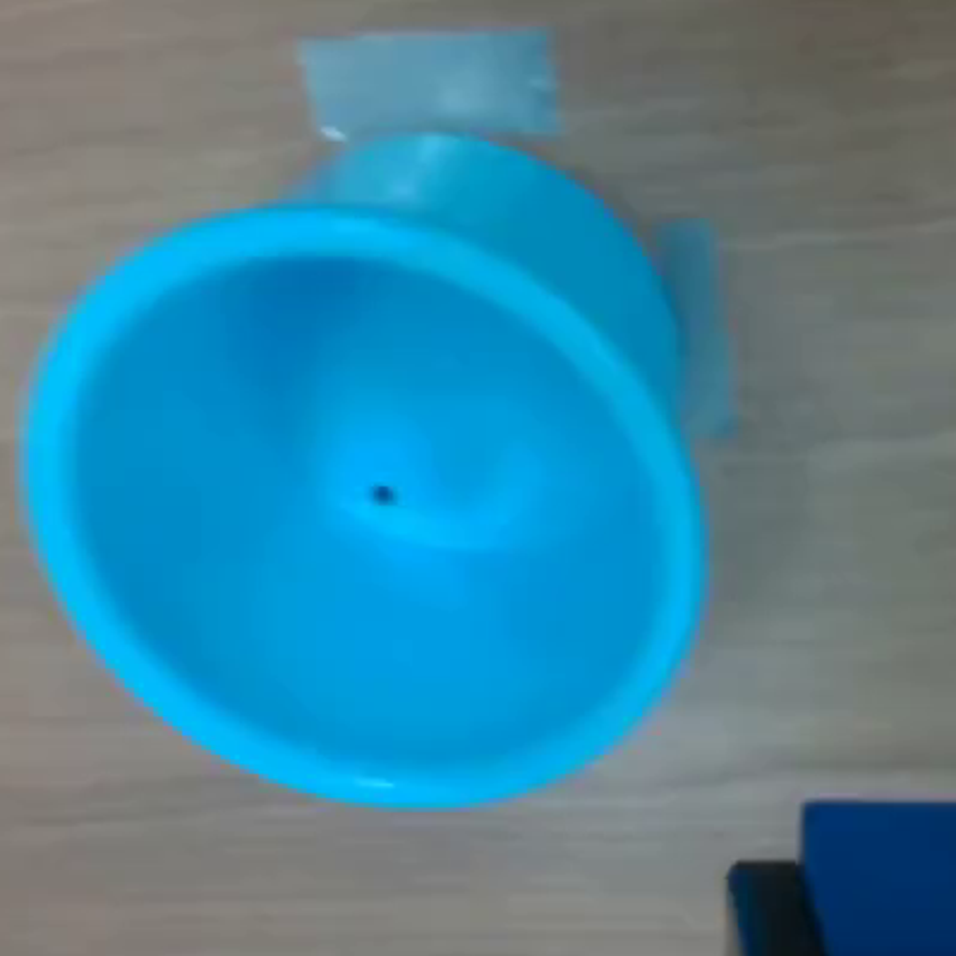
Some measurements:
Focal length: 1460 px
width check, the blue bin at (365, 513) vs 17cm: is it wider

No.

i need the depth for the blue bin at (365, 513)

29.0cm.

